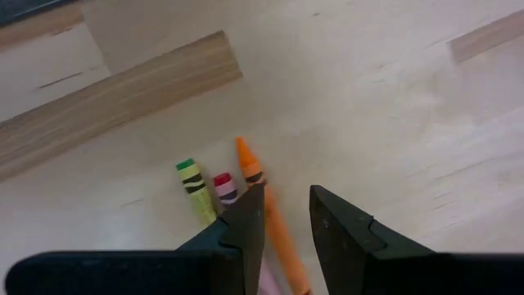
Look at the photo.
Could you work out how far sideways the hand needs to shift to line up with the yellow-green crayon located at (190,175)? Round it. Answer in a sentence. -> Measured sideways from the fingers, the position of the yellow-green crayon located at (190,175) is 4 cm to the left.
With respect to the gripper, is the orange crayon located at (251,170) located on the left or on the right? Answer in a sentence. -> Compared with the jaws, the orange crayon located at (251,170) is off to the left.
